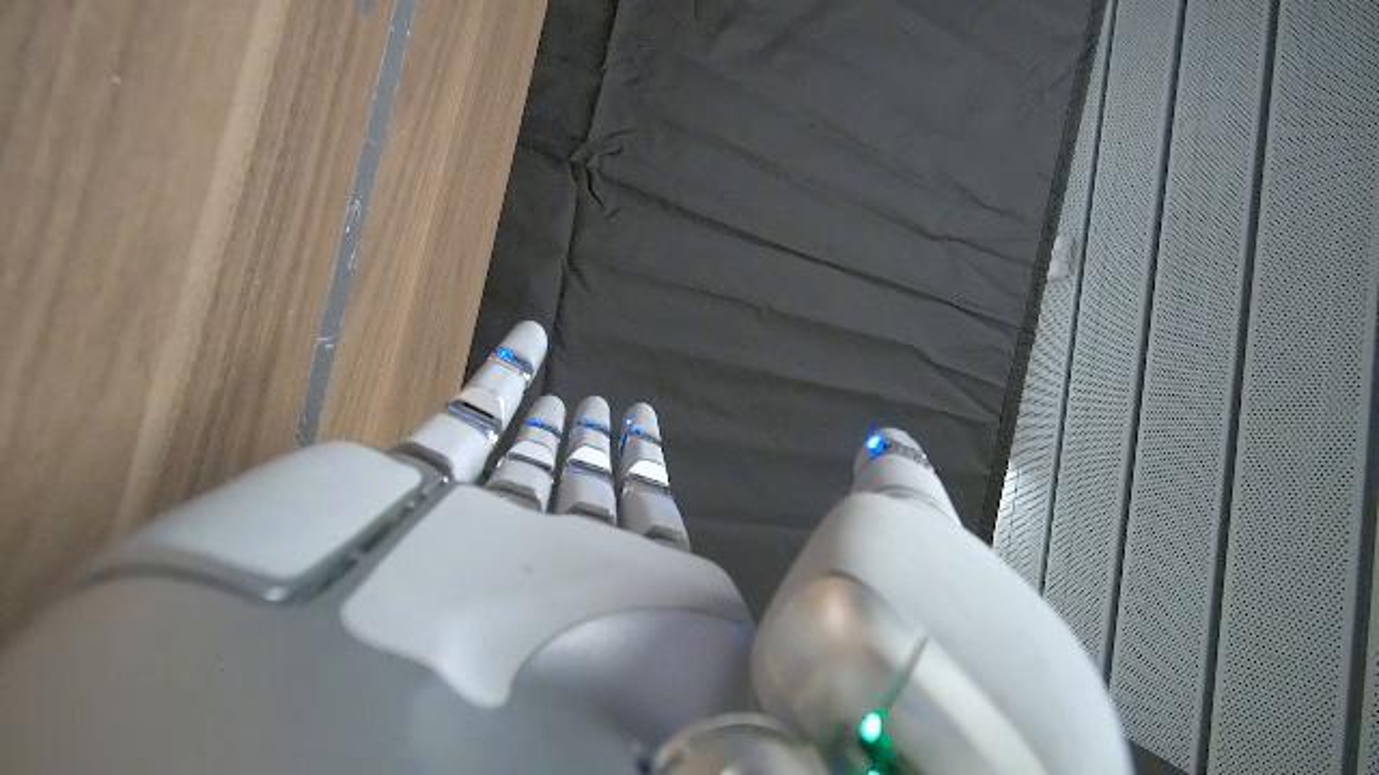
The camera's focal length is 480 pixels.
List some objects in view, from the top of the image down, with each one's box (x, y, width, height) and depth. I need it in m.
- black fabric sheet: [472, 0, 625, 611], 0.704 m
- grey perforated metal panel: [1045, 0, 136, 665], 1.357 m
- grey perforated metal panel: [1110, 0, 161, 773], 1.118 m
- grey perforated metal panel: [993, 0, 121, 588], 1.511 m
- wooden panel: [321, 0, 224, 446], 0.327 m

